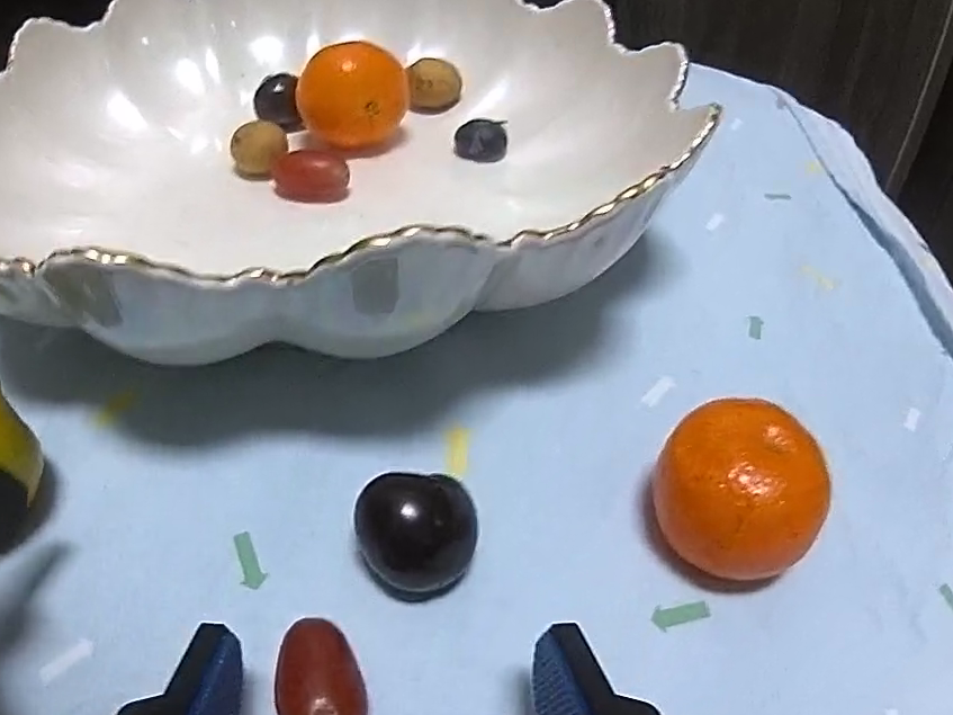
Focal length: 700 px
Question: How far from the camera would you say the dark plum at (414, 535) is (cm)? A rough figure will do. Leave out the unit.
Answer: 14

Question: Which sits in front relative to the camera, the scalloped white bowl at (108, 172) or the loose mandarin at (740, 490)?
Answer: loose mandarin

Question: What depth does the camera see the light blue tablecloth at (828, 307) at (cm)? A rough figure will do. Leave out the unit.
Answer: 22

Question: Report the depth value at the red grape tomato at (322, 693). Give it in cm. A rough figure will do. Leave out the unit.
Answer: 12

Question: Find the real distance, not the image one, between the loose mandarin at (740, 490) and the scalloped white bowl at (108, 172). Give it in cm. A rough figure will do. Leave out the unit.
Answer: 26

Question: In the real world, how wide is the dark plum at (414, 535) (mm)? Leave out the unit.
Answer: 26

